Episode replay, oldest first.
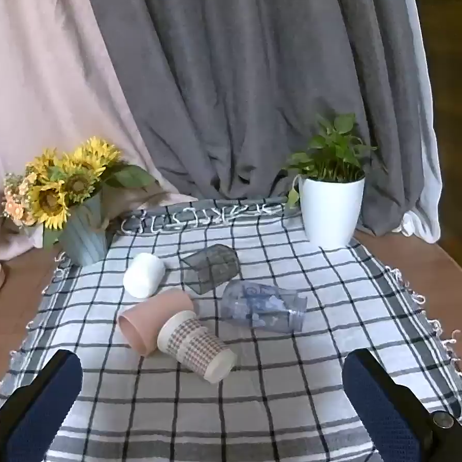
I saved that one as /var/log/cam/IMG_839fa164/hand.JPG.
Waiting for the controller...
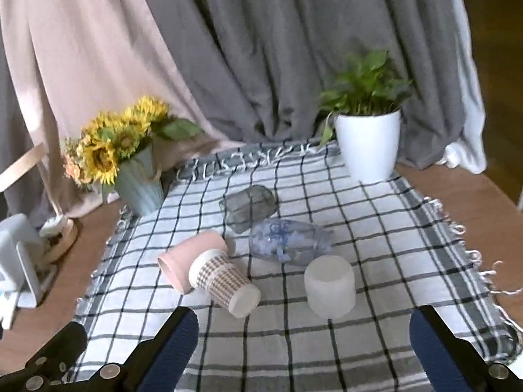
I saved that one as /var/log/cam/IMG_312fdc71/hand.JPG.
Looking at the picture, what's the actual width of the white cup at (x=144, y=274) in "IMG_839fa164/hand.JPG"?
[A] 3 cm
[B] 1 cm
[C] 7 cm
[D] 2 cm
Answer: C
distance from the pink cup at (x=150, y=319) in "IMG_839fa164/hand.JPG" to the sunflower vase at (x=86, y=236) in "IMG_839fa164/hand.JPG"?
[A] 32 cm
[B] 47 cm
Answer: A
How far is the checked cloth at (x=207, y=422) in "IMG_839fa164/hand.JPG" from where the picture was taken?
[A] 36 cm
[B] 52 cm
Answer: A
